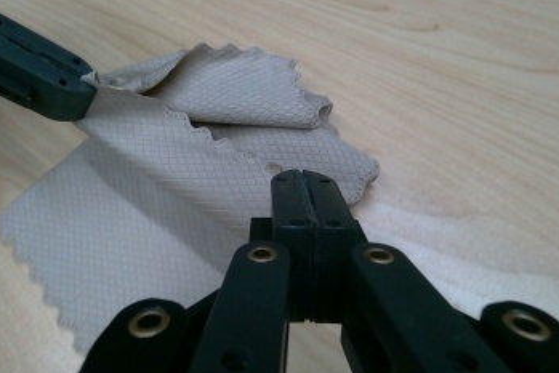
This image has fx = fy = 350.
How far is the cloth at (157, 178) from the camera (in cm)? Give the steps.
Actual span ~ 15.0 cm
Opposite edges: (25, 260), (301, 89)
Span in pixels = sqrt((301 - 25)**2 + (260 - 89)**2) = 325 px
Distance from the camera = focal length * actual span / span in pixels = 350 * 15.0 / 325 = 16.2 cm
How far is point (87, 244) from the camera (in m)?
0.16
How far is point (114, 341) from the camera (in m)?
0.05
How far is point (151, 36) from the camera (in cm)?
22.5
